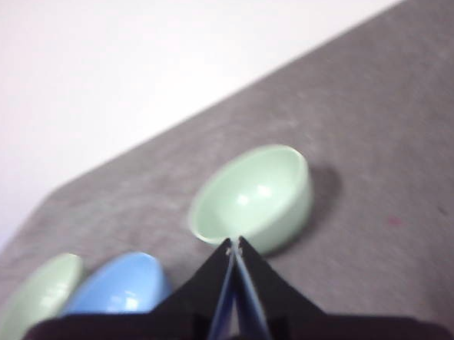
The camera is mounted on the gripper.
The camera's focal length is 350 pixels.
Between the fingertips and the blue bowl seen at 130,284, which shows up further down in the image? the blue bowl seen at 130,284
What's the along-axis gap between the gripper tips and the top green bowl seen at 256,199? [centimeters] 26.5 cm
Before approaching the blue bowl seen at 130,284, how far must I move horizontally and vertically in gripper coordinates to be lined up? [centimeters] left by 12.1 cm / down by 18.9 cm
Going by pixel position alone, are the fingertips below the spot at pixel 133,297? no
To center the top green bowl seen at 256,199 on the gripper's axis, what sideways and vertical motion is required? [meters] right by 0.027 m / down by 0.101 m
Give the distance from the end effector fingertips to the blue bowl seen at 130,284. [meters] 0.315 m
